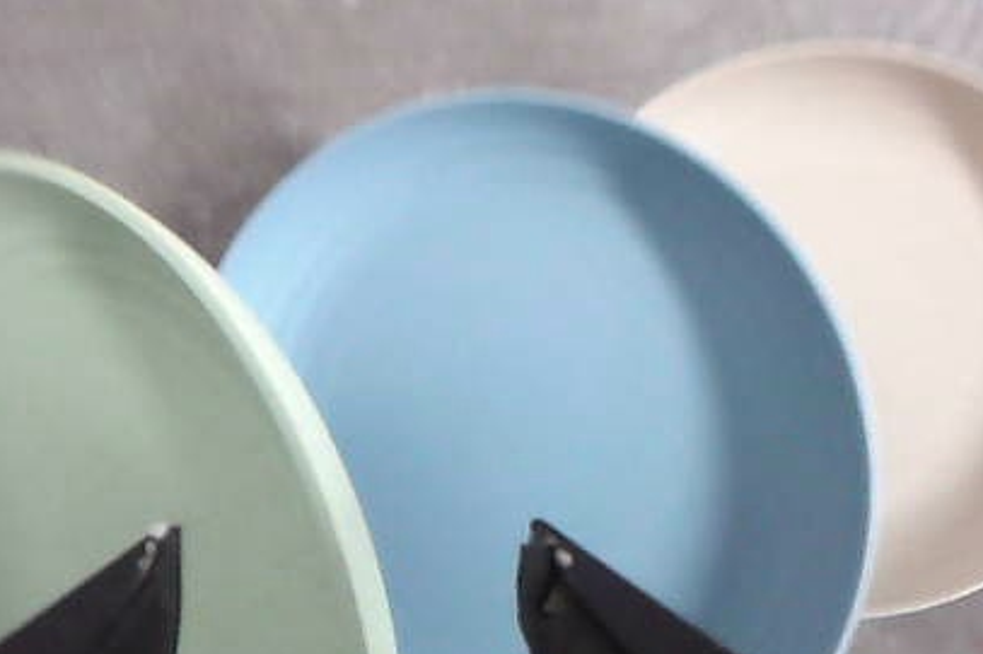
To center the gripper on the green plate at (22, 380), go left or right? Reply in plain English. Left, judging by the image.
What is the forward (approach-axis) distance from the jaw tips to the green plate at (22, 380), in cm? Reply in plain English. Around 11.5 centimeters to go.
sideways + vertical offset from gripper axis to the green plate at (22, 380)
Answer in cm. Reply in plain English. The gripper should go 7.5 centimeters left and 2.4 centimeters down.
